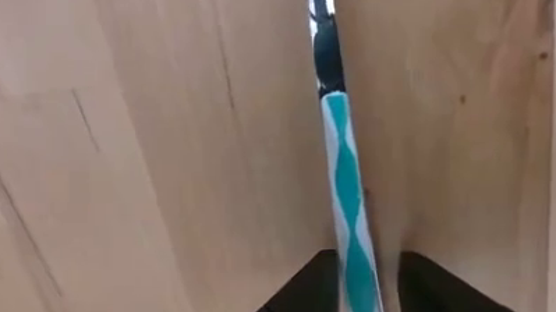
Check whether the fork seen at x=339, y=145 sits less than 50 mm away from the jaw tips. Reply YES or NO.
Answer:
YES
